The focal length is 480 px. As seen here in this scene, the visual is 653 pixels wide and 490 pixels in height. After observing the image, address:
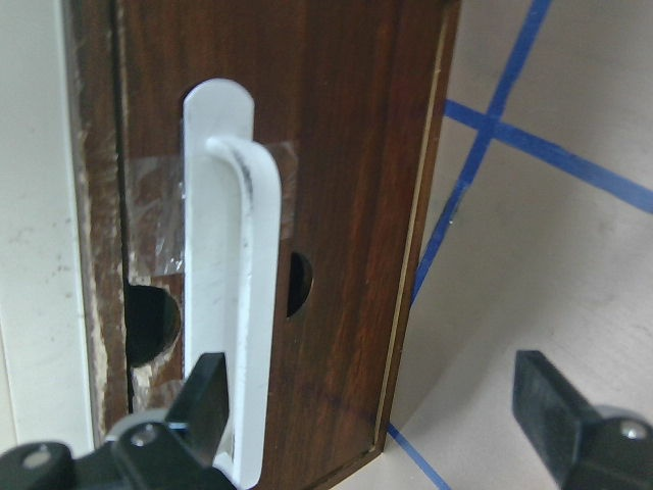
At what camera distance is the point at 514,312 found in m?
0.276

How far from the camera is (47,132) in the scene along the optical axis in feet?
0.509

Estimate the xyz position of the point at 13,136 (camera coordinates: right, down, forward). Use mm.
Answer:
(-101, -34, 150)

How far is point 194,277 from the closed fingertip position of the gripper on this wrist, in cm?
8.0

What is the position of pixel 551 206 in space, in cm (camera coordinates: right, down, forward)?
(11.4, -1.9, 25.1)

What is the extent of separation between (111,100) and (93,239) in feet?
0.160

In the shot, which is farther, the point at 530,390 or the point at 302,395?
the point at 302,395

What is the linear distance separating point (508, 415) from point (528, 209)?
0.127m

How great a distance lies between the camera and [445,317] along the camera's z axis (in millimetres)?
312

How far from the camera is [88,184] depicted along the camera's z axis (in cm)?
16.3

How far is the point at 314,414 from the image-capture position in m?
0.297

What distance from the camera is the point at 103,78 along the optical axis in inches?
6.11

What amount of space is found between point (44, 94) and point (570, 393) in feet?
0.572

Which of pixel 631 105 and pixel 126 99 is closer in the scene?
pixel 126 99

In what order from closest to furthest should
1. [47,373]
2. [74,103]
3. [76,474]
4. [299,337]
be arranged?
[76,474] → [74,103] → [47,373] → [299,337]

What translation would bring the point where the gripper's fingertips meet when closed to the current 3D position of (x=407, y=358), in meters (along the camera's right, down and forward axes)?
(0.041, 0.044, 0.182)

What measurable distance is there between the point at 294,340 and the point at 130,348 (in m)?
0.090

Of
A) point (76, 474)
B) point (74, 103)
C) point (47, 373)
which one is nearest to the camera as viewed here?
point (76, 474)

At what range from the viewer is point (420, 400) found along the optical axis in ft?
1.110

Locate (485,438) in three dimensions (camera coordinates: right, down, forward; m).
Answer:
(0.097, 0.125, 0.306)

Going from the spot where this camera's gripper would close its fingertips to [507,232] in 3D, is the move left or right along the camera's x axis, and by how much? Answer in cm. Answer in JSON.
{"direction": "right", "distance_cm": 8.7}

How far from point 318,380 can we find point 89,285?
0.505 feet

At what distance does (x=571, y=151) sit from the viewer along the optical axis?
23.9cm

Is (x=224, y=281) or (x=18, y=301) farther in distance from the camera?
(x=224, y=281)

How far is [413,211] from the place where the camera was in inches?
11.76

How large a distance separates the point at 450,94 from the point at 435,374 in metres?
0.183

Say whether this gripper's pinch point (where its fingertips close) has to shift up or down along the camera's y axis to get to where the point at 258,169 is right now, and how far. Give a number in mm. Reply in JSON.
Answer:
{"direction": "up", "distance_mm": 64}
